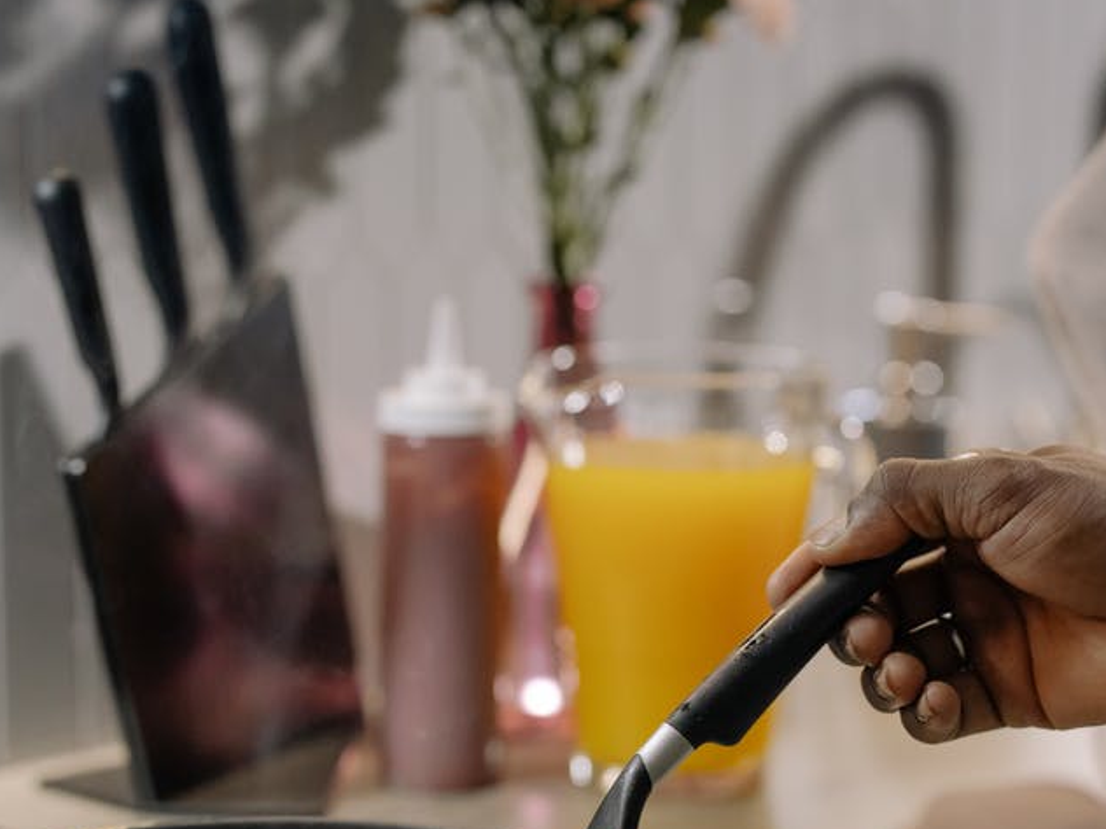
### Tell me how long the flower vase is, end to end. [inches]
About 7.7 inches.

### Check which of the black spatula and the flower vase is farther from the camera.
The flower vase.

